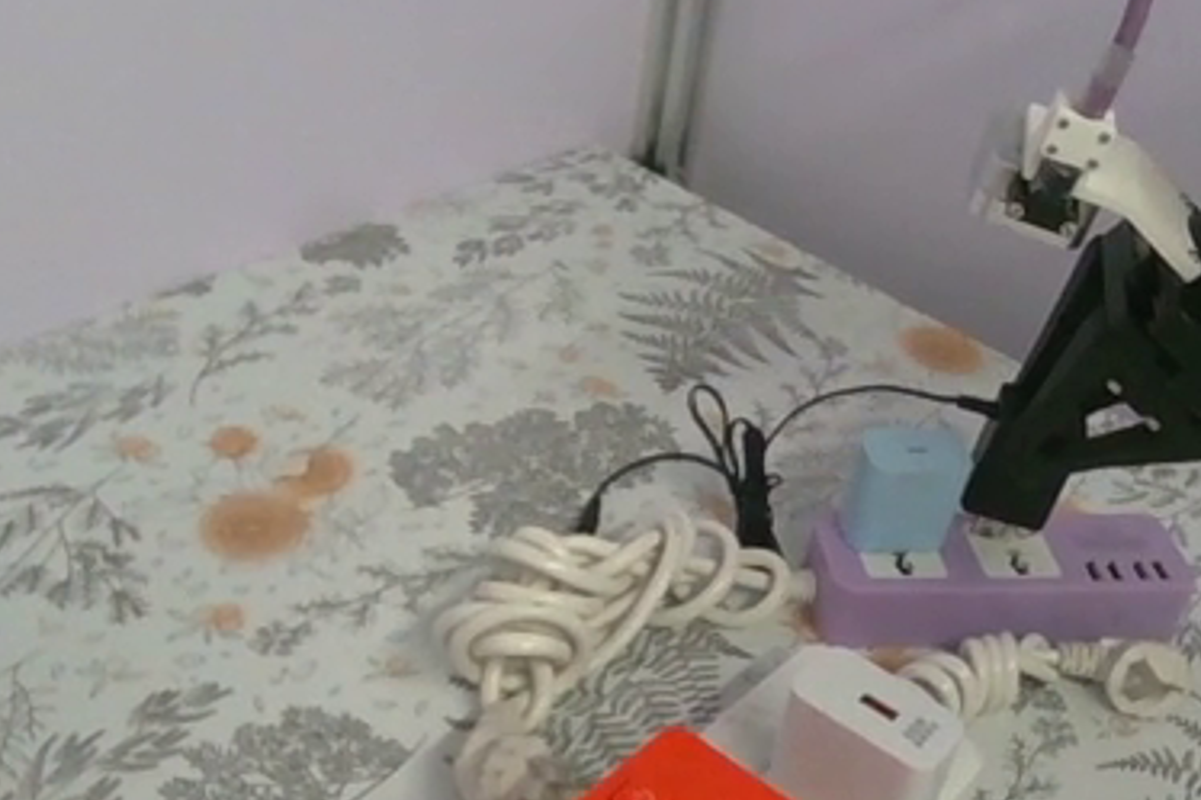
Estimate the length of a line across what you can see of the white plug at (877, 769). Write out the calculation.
Actual span ≈ 5.1 cm
Opposite edges: (781, 727), (937, 796)
Apparent span = √((937 − 781)² + (796 − 727)²) = 171 px
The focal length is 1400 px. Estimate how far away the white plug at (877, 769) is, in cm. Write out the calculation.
Depth = focal length × actual span / apparent span = 1400 × 5.1 / 171 = 41.8 cm
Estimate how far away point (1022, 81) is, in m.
0.746
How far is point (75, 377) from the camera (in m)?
0.587
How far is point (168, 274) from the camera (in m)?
0.645
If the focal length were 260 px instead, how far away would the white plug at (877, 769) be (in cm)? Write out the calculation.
Depth = focal length × actual span / apparent span = 260 × 5.1 / 171 = 7.8 cm
